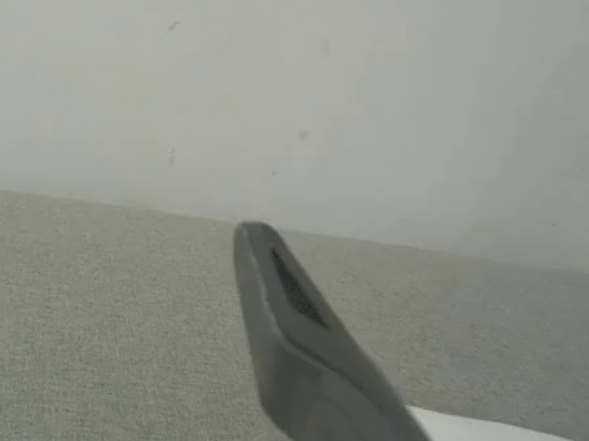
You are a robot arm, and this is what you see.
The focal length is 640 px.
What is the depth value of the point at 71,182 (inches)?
23.9
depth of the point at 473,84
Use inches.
26.5
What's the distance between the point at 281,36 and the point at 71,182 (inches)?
9.8
